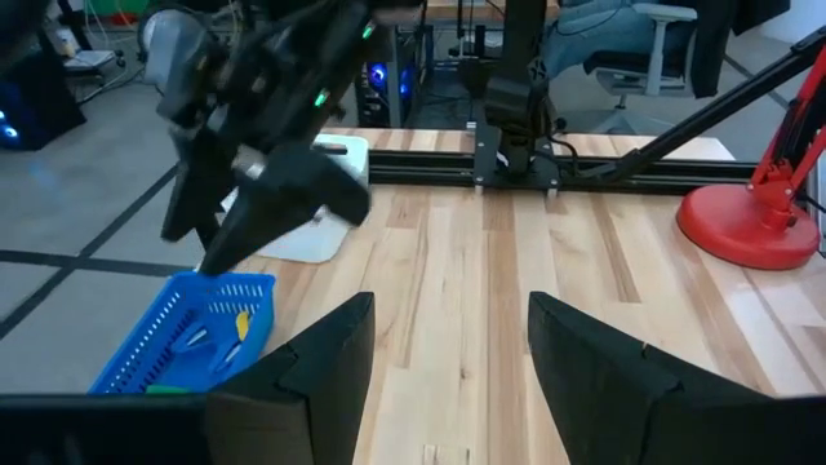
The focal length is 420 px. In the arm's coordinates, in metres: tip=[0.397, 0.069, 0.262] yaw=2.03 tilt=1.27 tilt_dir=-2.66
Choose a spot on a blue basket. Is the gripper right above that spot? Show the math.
Blue basket: at (164, 357)
Going straight down, the gripper lands: below the image
Offset right in the image: about -0.274 m
Offset up in the image: about 0.178 m
Image right, in the arm's axes = (cos(yaw), sin(yaw)) = (cos(2.03), sin(2.03)) = (-0.443, 0.896)
Image up, in the arm's axes = (-sin(yaw), cos(yaw)) = (-0.896, -0.443)
Move = offset right * image right + offset up * image up = -0.274 * (-0.443, 0.896) + 0.178 * (-0.896, -0.443) = (-0.038, -0.324) m
New position = tip + move = (0.397, 0.069) + (-0.038, -0.324) = (0.359, -0.255) m
Length of the move = sqrt((-0.038)^2 + (-0.324)^2) = 0.326 m
Lined up (within 0.02 m)? 0.326 >= 0.02, so no
